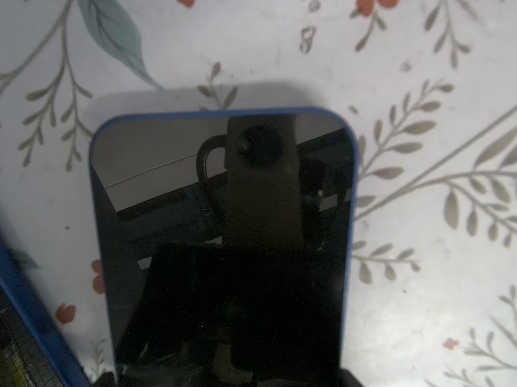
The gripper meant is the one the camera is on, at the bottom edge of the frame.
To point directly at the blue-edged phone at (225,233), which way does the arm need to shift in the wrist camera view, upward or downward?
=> up
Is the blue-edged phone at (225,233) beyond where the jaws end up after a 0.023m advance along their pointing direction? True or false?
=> False
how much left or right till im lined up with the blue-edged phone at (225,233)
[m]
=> right by 0.001
